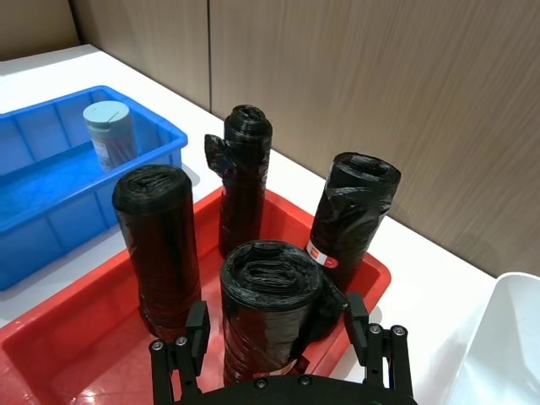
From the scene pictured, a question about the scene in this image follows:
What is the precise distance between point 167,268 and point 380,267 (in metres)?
0.174

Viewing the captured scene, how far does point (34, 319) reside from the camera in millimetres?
218

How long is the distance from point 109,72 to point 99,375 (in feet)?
1.827

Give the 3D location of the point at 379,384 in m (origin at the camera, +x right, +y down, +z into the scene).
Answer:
(0.041, 0.068, 0.123)

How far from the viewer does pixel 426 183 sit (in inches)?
14.93

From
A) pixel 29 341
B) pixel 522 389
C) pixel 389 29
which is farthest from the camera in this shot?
pixel 389 29

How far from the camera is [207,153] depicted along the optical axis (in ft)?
0.889

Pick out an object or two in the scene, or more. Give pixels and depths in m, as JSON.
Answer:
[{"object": "black bag roll", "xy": [272, 305], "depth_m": 0.144}]

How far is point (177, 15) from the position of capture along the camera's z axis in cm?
49.5

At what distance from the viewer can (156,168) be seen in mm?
195

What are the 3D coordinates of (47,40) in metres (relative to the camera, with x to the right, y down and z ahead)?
(-0.441, -0.324, 0.657)

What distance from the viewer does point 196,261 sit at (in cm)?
24.0

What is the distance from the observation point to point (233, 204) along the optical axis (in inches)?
11.50

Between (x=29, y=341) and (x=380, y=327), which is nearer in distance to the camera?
(x=380, y=327)

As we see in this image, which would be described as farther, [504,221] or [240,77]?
[240,77]

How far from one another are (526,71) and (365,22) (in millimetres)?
149

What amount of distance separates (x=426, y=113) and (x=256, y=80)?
23.1cm

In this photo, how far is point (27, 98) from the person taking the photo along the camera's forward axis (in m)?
0.531
